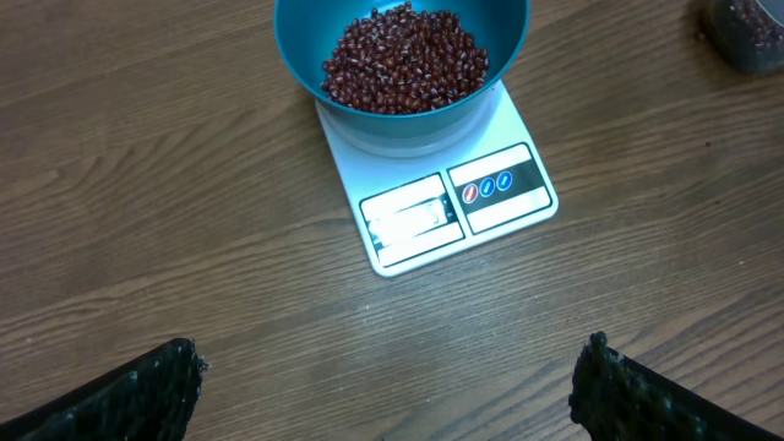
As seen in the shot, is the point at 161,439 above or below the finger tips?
Below.
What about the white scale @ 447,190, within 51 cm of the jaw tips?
Yes.
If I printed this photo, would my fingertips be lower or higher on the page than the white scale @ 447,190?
Lower.
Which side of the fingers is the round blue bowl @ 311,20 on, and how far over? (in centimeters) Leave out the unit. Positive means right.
-6.1
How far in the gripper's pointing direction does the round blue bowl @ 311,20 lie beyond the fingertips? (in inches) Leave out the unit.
10.3
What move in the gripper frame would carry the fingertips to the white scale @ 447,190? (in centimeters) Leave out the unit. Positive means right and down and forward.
(4.2, 4.2, 21.8)
